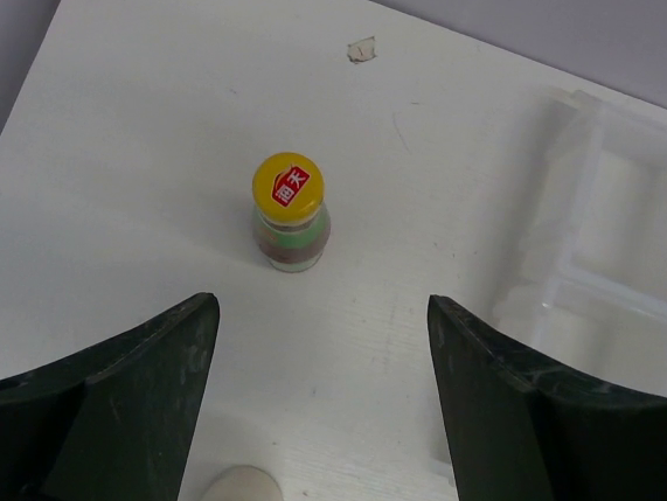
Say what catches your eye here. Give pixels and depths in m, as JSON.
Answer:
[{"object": "red bottle", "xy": [289, 218], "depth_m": 0.216}]

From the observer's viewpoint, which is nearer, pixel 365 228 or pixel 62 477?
pixel 62 477

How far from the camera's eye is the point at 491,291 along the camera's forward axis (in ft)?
1.322

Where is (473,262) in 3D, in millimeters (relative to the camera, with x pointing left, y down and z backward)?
(-124, 10, -405)

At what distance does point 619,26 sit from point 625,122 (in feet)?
0.252

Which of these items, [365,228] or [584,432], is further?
[365,228]

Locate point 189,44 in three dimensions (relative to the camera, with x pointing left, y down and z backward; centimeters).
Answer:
(13.0, -18.5, -41.3)

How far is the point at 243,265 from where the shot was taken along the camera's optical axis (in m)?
0.392

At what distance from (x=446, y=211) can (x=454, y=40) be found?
166mm

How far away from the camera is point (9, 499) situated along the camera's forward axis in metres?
0.062

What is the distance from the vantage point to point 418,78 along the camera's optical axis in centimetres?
42.4

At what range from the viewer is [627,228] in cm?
41.5

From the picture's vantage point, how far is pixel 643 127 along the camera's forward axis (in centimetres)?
38.7

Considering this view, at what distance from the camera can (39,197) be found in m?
0.387

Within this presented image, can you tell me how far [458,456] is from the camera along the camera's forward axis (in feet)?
0.362

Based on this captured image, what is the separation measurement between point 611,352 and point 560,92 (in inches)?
9.56

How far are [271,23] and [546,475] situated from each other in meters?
0.440

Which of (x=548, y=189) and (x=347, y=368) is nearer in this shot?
(x=347, y=368)
